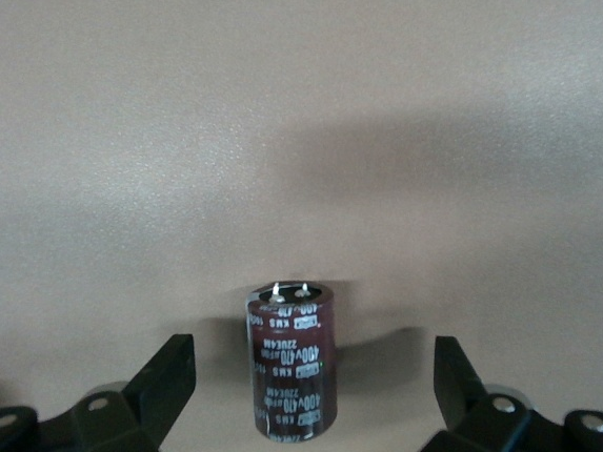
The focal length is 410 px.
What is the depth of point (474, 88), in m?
0.148
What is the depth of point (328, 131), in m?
0.150
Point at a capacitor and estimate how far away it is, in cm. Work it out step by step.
Position in the image: (290, 314)
Edges: (251, 363), (335, 360)
Size in the image = √((335 - 251)² + (363 - 360)²) = 84 px
Real size ≈ 2.8 cm
Distance from the camera = focal length · real size / size in the image = 410 · 2.8 / 84 = 13.7 cm
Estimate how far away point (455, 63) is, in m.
0.147
